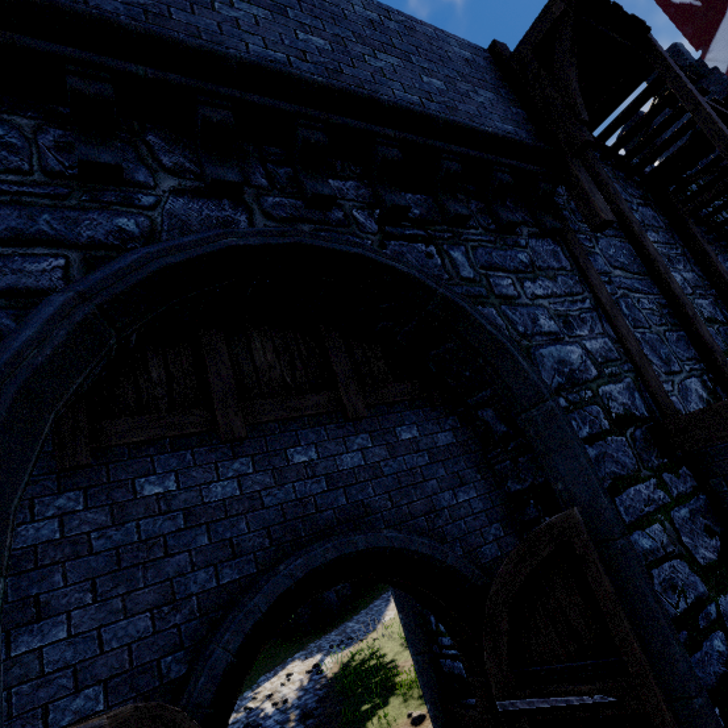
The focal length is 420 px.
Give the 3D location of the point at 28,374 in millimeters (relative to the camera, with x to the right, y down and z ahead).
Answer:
(-1947, 66, 2380)

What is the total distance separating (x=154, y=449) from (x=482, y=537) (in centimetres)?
362

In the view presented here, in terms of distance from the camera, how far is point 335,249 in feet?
13.3

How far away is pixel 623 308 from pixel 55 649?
787cm

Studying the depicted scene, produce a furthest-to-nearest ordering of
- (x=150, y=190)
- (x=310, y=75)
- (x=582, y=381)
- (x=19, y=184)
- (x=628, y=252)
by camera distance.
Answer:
(x=628, y=252)
(x=582, y=381)
(x=310, y=75)
(x=150, y=190)
(x=19, y=184)

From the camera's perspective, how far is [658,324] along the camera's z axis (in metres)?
7.09

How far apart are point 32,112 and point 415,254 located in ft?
12.3

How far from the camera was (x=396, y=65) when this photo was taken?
5.89 meters

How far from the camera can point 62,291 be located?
281cm

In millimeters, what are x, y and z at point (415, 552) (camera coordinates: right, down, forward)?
(498, 1840, 4028)

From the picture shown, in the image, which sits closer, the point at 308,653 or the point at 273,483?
the point at 273,483

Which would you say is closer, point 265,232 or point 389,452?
point 265,232

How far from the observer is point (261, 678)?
48.2 feet

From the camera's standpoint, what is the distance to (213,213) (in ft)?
12.7

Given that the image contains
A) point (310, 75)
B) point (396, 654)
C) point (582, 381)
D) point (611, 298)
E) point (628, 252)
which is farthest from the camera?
point (396, 654)

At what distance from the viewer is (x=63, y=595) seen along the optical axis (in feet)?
9.45

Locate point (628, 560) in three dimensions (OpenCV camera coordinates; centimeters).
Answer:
(251, 187, 399)

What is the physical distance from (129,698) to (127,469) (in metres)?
1.64

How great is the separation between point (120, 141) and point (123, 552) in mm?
3506

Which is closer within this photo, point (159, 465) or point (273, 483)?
point (159, 465)

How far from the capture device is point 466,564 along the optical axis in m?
4.22

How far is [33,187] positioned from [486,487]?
5.30m

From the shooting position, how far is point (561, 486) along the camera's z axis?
4367 millimetres
